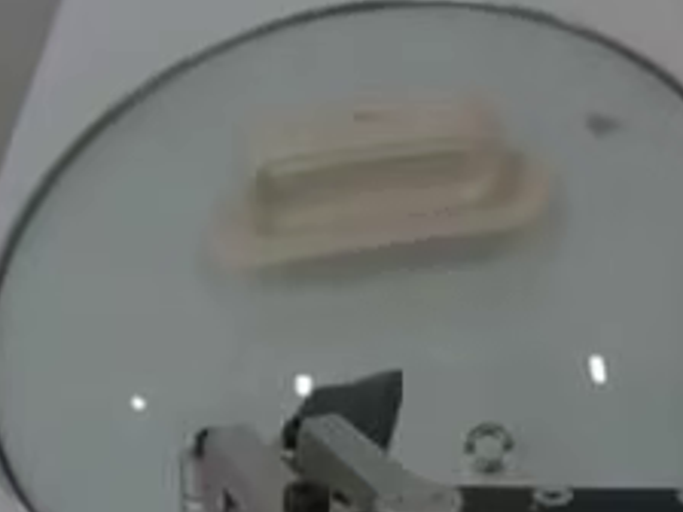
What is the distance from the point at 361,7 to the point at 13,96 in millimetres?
386

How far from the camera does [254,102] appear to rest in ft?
1.38

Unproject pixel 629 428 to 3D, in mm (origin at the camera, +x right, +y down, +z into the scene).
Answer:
(91, 55, 311)

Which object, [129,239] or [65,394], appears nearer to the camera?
[65,394]

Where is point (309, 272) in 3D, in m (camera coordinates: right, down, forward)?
(-0.009, 0.005, 0.363)

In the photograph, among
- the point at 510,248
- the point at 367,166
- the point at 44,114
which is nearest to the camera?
the point at 367,166

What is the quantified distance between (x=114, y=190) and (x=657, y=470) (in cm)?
22.5

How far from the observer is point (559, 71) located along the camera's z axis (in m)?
0.41

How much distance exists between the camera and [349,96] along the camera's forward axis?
16.37 inches

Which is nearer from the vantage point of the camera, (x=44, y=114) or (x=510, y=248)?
(x=510, y=248)

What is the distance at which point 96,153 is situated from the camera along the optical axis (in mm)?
416

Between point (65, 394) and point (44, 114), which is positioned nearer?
point (65, 394)

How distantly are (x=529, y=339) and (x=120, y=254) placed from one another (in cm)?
15.0

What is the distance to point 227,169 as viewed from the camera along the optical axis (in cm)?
40.0

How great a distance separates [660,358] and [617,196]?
2.75 inches

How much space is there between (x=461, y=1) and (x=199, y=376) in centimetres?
20.4

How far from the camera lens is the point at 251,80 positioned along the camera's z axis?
42.9 centimetres

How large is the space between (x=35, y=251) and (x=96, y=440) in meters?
0.09

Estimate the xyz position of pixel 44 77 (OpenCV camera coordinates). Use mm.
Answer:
(-125, -78, 463)

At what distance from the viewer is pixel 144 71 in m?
0.46

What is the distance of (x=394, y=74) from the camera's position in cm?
42.0

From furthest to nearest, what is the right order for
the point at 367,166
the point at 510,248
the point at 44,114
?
1. the point at 44,114
2. the point at 510,248
3. the point at 367,166

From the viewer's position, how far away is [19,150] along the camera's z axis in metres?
0.43
